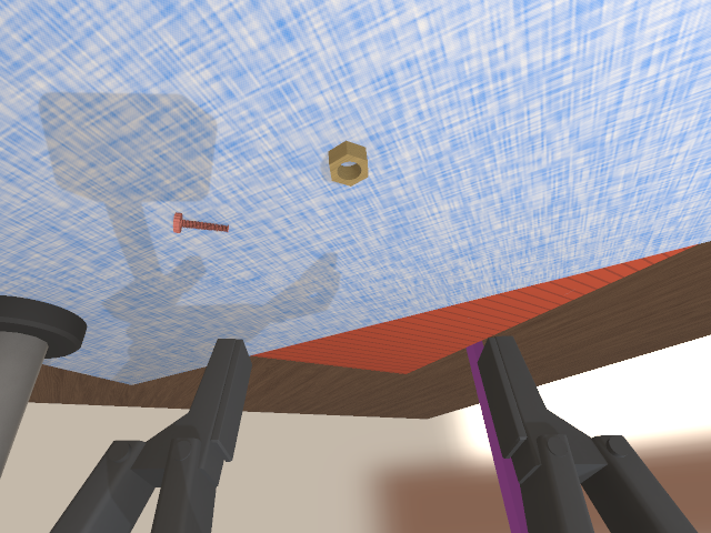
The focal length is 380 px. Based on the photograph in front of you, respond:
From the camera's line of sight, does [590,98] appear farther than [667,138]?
No

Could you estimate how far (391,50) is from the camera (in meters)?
0.151

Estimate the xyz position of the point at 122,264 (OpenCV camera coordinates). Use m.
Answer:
(-0.163, -0.001, 0.263)

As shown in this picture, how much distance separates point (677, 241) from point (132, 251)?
0.403m

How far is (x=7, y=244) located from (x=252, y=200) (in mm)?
161

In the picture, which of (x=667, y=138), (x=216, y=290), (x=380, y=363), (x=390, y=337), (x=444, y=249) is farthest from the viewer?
(x=380, y=363)

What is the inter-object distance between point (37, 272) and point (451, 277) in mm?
307

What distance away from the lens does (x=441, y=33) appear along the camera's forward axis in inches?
5.81

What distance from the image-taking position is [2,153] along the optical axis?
0.178m

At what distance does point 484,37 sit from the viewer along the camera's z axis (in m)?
0.150

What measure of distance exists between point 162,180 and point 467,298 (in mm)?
267

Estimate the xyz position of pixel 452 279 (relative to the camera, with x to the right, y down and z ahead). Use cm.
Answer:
(8.2, 1.1, 31.8)

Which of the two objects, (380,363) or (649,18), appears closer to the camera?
(649,18)

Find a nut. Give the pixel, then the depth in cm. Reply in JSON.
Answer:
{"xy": [350, 171], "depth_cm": 20.0}

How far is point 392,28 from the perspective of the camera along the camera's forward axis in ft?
0.473

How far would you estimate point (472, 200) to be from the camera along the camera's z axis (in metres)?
0.234

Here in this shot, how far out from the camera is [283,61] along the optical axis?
0.498ft

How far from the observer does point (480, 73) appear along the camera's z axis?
0.163 meters

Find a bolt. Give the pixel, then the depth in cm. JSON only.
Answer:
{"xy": [197, 224], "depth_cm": 22.2}
